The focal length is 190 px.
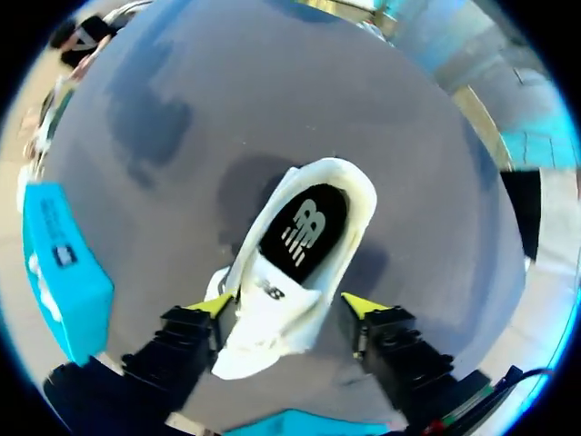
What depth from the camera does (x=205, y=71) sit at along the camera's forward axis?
0.203m

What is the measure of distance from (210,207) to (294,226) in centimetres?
10.8

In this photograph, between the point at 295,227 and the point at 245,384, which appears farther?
the point at 245,384

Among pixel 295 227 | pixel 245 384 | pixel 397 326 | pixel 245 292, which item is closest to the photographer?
pixel 397 326

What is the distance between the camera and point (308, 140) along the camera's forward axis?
21.1 centimetres

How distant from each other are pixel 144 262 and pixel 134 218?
0.068m

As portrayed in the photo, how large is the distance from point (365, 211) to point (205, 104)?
9.35 inches

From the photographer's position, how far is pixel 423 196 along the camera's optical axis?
0.215 m

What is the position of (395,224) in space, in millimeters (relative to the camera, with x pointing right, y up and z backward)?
(132, -8, -217)

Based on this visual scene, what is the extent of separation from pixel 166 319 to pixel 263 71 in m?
0.283

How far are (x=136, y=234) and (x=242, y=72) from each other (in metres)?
0.278

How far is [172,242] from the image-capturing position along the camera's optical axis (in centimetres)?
21.7

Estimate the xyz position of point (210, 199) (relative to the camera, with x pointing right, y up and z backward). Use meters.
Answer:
(-0.095, 0.022, -0.215)

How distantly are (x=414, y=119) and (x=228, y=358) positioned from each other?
1.257ft

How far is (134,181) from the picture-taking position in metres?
0.212

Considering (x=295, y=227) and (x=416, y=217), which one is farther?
(x=416, y=217)

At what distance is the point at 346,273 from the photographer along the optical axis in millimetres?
220

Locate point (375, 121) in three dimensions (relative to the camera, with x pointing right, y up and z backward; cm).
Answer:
(11.1, 12.6, -20.9)

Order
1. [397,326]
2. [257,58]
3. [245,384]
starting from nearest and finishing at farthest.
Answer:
[397,326] < [257,58] < [245,384]

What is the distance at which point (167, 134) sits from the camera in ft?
0.685

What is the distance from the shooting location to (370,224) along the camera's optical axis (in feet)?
0.711

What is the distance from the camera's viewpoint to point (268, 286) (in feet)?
0.403
